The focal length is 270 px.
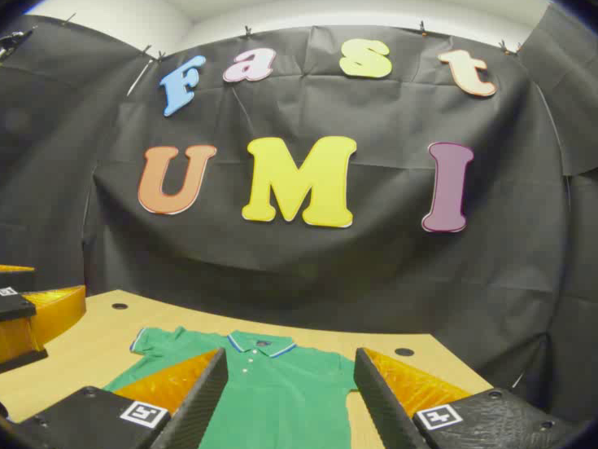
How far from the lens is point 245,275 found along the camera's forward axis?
806mm

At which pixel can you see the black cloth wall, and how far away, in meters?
(503, 280), 0.595 meters

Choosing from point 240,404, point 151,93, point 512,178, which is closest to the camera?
point 240,404

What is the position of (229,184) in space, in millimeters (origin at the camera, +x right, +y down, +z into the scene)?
(-234, -154, 846)

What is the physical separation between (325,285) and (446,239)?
40.6 cm

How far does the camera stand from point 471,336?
1.988 ft

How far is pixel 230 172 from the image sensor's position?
852mm

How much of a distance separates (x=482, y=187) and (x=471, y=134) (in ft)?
0.651

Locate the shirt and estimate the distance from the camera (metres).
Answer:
(276,428), 0.278 metres

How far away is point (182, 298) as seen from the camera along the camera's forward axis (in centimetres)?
83.6

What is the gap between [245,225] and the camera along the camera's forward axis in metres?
0.819

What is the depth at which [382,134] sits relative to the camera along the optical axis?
0.747 metres

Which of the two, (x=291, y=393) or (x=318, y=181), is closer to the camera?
(x=291, y=393)

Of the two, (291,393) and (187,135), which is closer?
(291,393)

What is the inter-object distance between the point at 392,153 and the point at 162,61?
1.323 meters

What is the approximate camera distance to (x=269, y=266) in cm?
79.3

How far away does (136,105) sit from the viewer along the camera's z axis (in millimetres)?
943

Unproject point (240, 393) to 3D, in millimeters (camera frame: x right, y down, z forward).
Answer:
(-105, 343, 365)

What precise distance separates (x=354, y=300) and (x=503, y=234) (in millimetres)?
537
